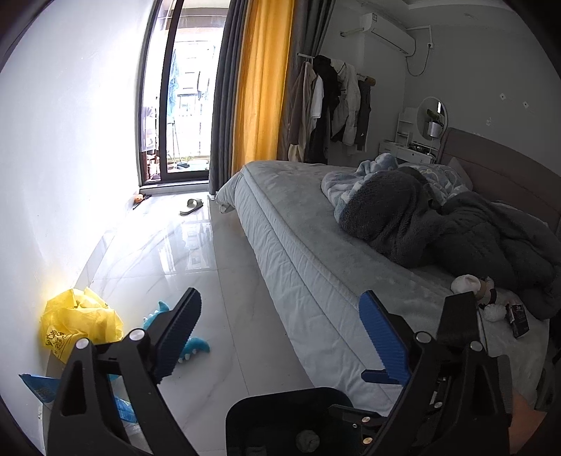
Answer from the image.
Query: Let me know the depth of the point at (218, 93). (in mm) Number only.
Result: 1430
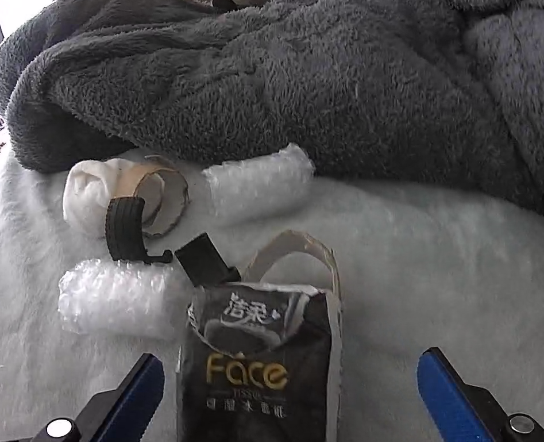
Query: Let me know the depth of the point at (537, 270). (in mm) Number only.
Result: 157
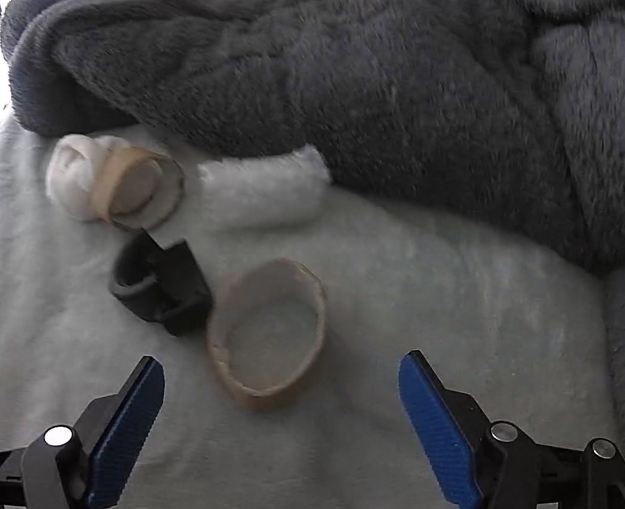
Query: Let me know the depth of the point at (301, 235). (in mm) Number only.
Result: 194
